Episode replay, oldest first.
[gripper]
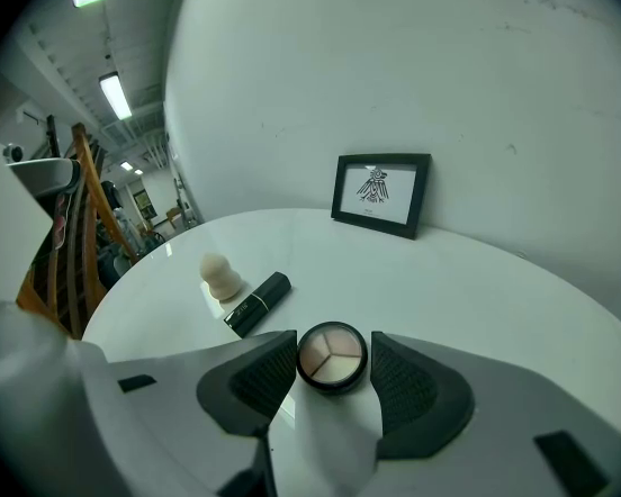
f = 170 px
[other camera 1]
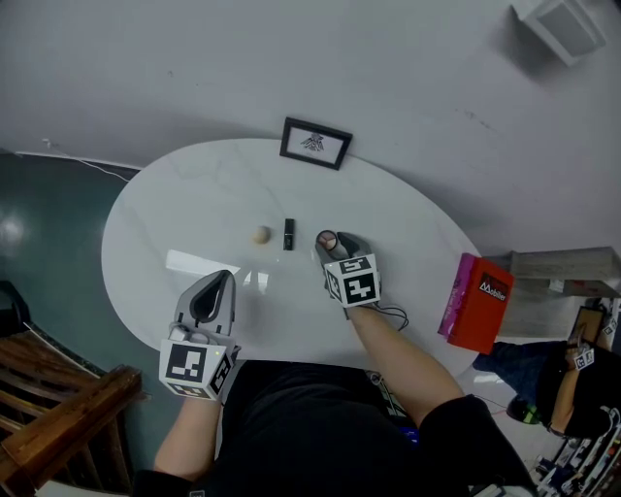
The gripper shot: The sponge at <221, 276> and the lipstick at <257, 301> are 2.3 inches apart.
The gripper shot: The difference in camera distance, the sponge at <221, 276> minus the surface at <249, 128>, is -10.5 inches.
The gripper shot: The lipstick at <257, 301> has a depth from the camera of 6.1 inches.
